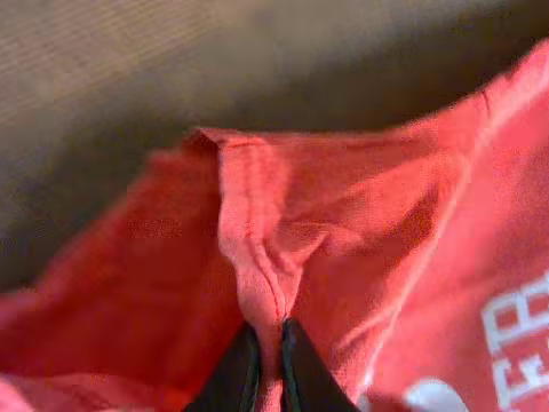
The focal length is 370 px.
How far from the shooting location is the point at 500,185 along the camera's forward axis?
0.188 meters

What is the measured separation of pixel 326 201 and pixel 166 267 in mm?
75

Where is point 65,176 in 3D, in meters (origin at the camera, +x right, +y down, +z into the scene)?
(-0.085, -0.012, 0.151)

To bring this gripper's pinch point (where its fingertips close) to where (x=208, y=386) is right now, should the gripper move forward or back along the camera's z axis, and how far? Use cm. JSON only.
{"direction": "back", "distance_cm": 3.3}

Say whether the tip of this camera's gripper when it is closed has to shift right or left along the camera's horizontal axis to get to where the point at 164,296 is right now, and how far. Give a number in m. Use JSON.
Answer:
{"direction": "left", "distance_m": 0.048}

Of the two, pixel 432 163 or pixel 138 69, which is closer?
pixel 138 69

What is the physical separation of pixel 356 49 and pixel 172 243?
0.385 ft

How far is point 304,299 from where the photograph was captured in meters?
0.162

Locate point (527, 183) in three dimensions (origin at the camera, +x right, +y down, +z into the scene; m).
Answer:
(0.132, -0.012, 0.192)

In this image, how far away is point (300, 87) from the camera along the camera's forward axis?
16.3 cm

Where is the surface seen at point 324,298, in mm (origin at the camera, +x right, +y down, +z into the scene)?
(22, 41, 164)

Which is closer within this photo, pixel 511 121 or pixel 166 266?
pixel 166 266

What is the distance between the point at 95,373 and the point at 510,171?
0.221 meters

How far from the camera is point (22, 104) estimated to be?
14.3cm

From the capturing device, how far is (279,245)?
0.157 metres

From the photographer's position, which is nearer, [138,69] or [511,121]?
[138,69]

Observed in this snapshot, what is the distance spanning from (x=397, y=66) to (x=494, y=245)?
0.352ft

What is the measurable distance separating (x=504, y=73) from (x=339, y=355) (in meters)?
0.153

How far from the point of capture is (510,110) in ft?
0.585

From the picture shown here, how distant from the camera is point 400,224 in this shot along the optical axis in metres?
0.174

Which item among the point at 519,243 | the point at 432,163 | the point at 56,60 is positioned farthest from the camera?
the point at 519,243

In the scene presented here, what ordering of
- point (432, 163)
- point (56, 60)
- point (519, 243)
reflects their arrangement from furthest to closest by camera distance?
point (519, 243) → point (432, 163) → point (56, 60)

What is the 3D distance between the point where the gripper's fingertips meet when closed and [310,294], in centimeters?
7.0

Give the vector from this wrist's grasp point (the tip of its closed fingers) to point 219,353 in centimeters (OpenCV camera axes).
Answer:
(-2.4, 3.0, 6.6)

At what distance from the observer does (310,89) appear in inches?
6.45

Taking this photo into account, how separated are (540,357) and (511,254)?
71mm

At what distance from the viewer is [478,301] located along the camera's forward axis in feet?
0.659
